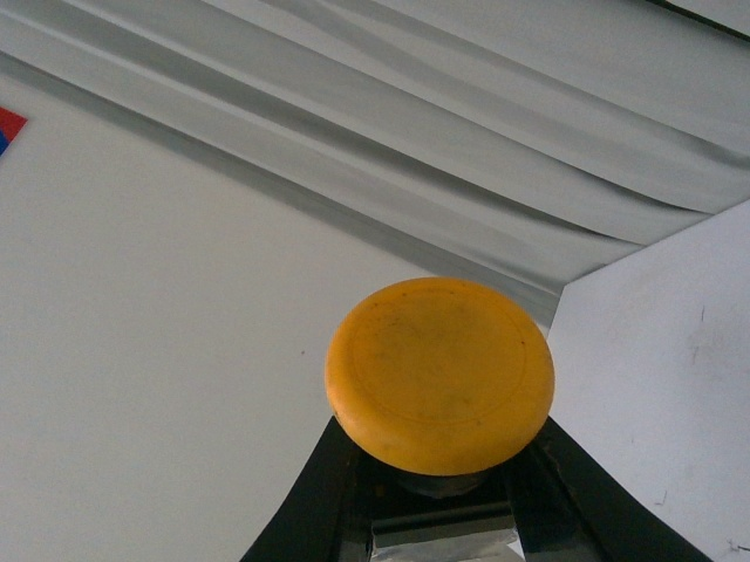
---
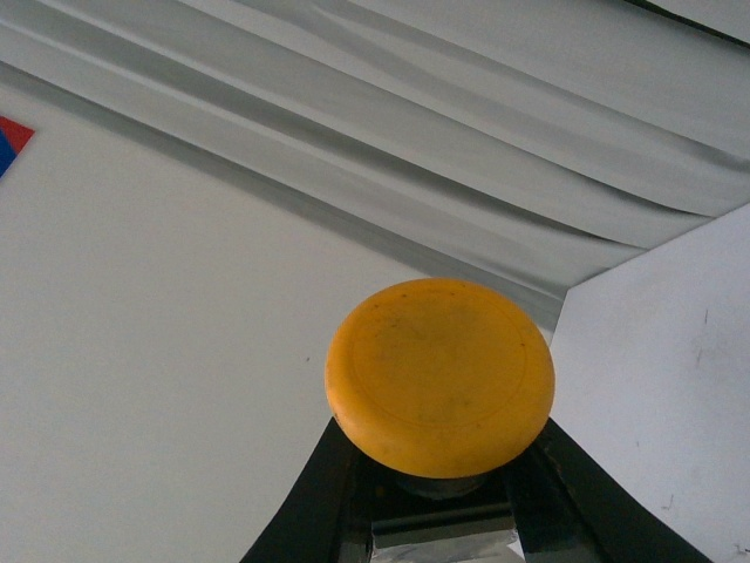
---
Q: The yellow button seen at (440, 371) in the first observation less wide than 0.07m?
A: yes
